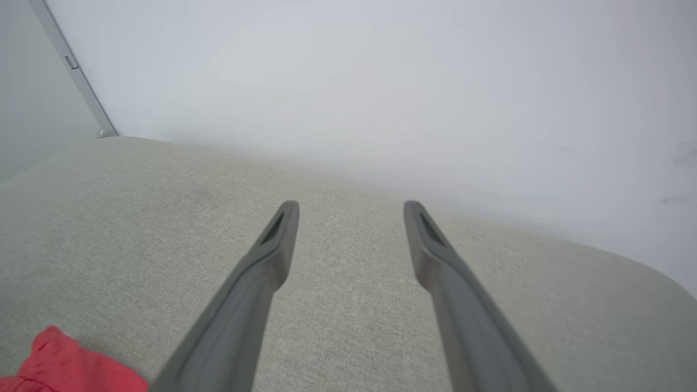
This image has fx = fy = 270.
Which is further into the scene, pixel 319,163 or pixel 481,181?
Pixel 319,163.
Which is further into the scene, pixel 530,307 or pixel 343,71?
Pixel 343,71.
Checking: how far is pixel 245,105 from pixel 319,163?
Approximately 0.213 meters.
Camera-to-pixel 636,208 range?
Approximately 0.449 meters.
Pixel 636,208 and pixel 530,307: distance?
Approximately 0.366 meters.
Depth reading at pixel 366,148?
Approximately 0.566 meters.
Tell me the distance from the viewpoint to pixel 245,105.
Approximately 0.609 meters.
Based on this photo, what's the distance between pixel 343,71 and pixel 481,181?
Approximately 0.337 meters.
